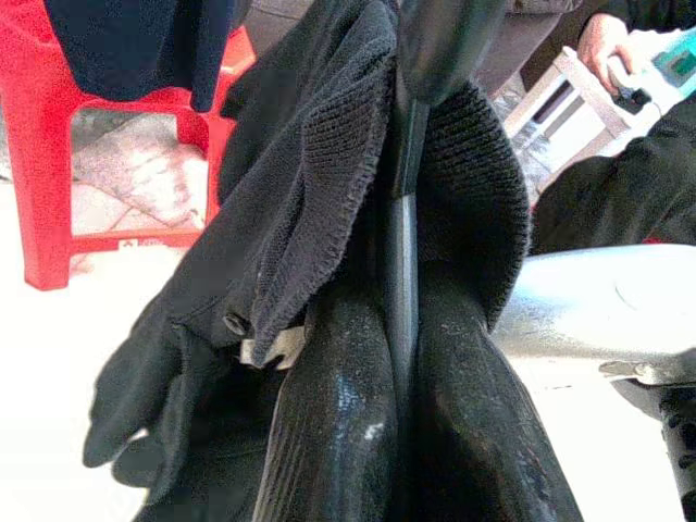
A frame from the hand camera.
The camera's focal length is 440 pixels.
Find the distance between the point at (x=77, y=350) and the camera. 691 millimeters
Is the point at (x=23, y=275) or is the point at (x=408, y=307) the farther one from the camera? the point at (x=23, y=275)
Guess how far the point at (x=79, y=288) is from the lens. 741 millimeters
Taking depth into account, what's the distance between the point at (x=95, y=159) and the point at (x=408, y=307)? 970 millimeters
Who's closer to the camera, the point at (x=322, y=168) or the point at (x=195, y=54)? the point at (x=322, y=168)
